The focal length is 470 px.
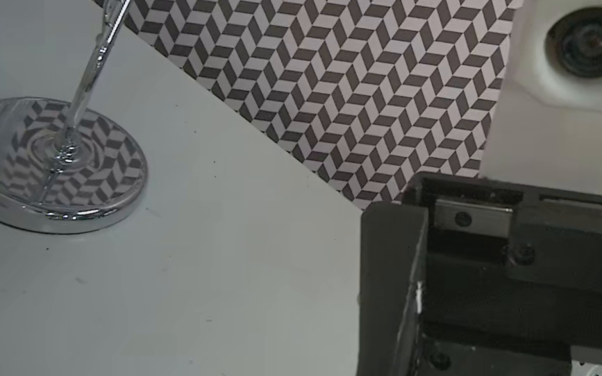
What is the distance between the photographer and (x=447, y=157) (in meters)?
0.711

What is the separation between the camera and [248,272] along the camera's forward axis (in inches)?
22.06

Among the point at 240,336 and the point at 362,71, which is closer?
the point at 240,336

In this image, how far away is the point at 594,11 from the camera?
9.8 cm

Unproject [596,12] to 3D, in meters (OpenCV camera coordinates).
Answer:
(0.072, -0.041, 0.098)

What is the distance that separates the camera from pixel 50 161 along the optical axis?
1.660 feet

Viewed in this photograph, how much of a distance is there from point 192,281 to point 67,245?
0.353ft

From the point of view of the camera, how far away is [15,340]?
0.428 m

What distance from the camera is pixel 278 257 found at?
1.946 ft

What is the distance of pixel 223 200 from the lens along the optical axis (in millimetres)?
609

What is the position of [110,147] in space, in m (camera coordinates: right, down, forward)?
(-0.180, -0.041, 0.547)

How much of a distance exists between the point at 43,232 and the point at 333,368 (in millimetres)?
293

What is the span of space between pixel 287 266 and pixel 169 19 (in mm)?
415

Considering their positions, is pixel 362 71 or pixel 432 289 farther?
pixel 362 71

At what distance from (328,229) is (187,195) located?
18.6 cm

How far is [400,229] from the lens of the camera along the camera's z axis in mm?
134

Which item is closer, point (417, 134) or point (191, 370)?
point (191, 370)

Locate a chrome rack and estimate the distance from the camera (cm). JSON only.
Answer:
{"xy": [44, 164], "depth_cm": 50.2}
